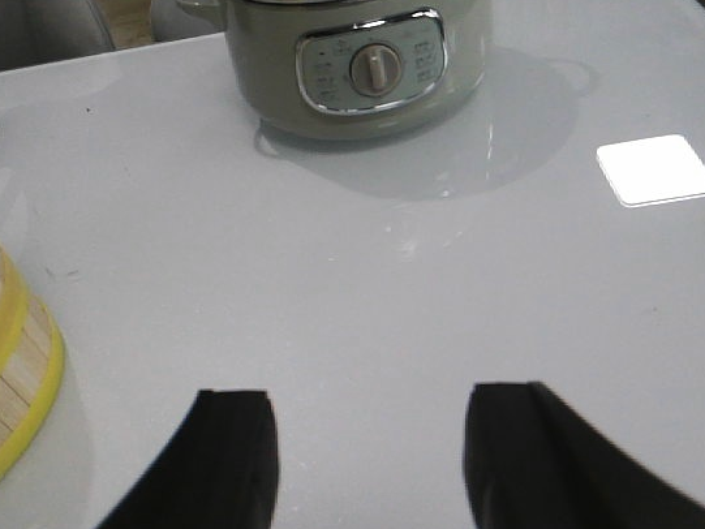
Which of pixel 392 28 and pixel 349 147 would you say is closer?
pixel 392 28

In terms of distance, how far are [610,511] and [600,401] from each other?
31.9 cm

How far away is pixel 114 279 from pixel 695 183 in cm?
45.0

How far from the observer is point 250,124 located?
636mm

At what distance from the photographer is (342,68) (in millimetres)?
500

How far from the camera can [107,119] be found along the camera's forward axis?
684 millimetres

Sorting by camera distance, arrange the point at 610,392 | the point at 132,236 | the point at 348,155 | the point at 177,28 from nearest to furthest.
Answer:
the point at 610,392 < the point at 132,236 < the point at 348,155 < the point at 177,28

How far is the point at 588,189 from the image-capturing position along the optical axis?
0.496 metres

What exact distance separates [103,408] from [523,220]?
0.321 metres

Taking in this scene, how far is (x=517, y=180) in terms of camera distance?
516 mm

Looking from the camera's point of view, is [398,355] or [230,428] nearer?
[230,428]

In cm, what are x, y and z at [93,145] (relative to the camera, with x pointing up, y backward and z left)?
(12.1, -65.3, 26.2)

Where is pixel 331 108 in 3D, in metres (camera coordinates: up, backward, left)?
(0.127, -0.524, 0.017)

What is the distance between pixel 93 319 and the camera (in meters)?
0.479

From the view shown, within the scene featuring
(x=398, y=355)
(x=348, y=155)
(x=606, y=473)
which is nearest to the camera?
(x=606, y=473)

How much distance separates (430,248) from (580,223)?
111mm

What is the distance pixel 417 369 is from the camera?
0.402 metres

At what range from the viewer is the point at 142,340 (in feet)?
1.497

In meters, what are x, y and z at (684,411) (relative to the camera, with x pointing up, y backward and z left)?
(-0.081, -0.358, -0.184)

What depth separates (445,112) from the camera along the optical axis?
0.599 meters

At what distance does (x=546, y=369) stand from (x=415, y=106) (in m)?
0.254

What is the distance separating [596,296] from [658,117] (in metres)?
0.215

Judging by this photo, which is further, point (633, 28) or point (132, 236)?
point (633, 28)
